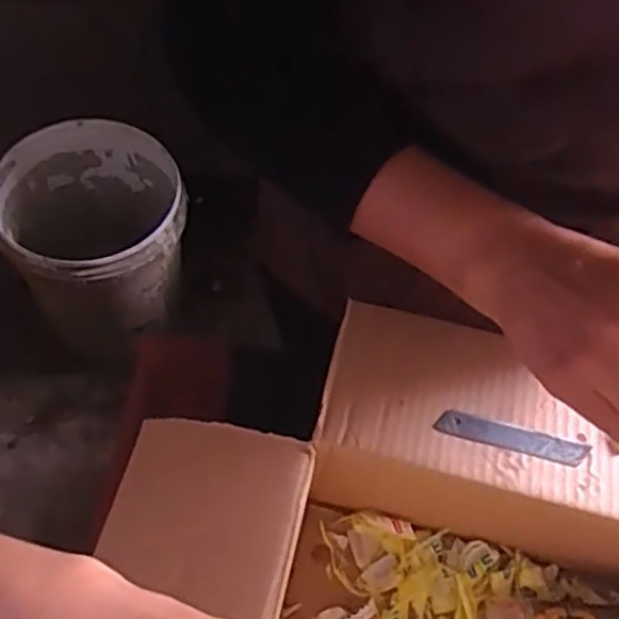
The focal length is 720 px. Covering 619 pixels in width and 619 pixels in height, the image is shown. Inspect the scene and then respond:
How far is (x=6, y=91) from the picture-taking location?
4.959 ft

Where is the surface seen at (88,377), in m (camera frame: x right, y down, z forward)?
(-0.407, 0.126, 1.322)

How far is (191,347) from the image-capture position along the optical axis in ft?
2.24

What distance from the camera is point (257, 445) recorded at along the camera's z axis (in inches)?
18.77

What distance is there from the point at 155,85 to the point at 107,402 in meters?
0.61

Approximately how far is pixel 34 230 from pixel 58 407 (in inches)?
12.73

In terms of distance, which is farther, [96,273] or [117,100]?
[117,100]

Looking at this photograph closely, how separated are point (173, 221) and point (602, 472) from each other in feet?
2.53

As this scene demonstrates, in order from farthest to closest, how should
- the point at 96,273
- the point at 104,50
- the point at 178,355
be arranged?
the point at 104,50 → the point at 96,273 → the point at 178,355

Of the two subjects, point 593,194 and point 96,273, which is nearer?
point 593,194

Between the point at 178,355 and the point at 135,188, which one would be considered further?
the point at 135,188

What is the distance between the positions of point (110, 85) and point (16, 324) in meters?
0.52

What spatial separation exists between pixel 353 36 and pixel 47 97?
0.75 meters

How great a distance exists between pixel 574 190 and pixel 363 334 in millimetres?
194

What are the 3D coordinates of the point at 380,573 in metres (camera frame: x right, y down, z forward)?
(0.054, 0.200, 0.552)

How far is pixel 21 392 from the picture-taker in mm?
1311

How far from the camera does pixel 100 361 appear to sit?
1.31m

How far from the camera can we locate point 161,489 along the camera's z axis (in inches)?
18.75

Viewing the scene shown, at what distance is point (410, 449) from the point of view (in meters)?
0.48

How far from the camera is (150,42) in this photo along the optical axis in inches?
50.07

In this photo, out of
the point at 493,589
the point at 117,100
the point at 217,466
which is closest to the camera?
the point at 217,466

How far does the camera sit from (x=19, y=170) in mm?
1148

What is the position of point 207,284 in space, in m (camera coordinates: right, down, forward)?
(-0.195, -0.047, 1.370)
